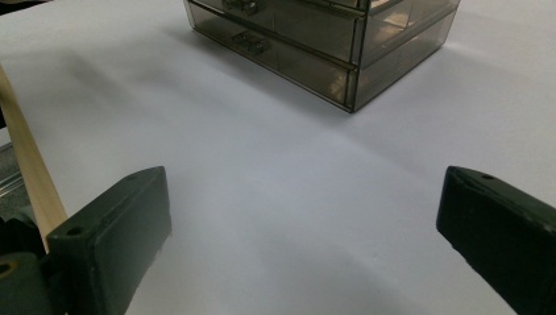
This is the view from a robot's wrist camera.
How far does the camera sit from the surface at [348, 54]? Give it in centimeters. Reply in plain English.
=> Seen from the camera, the surface at [348, 54] lies at a depth of 18.2 cm.
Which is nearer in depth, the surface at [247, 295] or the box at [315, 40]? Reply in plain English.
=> Looking at the surface at [247, 295] and the box at [315, 40], what sits nearer the lens is the surface at [247, 295].
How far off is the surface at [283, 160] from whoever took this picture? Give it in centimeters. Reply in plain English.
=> The surface at [283, 160] sits 18.3 cm from the camera.
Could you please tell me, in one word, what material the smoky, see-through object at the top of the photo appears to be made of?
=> Plastic
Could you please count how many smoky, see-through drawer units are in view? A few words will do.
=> Just one
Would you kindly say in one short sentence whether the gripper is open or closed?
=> The gripper is open.
